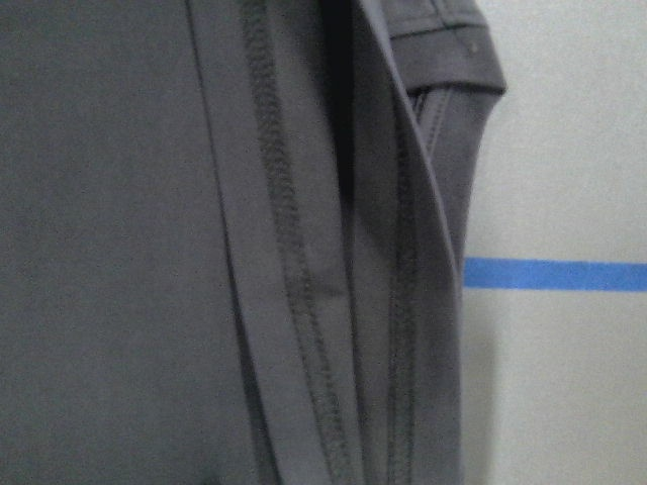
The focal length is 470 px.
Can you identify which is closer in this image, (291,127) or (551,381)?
(291,127)

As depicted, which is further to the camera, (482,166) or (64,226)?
(482,166)

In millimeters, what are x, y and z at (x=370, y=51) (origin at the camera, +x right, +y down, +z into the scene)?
(12, -52, 127)

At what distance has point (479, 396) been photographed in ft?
0.50

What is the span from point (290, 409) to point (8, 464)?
0.08 m

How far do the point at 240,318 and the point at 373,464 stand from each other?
2.37 inches

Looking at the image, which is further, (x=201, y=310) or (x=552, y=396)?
(x=552, y=396)

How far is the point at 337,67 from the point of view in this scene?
0.431 feet

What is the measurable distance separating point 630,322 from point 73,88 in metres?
0.19

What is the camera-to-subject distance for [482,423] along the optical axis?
6.04 inches

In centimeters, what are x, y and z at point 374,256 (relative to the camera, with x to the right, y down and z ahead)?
(1.5, 0.4, 13.7)

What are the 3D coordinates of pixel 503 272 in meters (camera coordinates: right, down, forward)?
(0.058, 0.010, 0.152)

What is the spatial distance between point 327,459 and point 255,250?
2.60 inches

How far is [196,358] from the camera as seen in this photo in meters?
0.13

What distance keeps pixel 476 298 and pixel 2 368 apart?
0.456 feet

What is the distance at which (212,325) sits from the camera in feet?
0.44

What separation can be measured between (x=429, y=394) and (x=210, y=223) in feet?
0.27

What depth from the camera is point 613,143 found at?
0.514 ft

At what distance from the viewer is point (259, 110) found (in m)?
0.13

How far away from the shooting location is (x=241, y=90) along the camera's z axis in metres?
0.13

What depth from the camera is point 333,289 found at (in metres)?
0.14
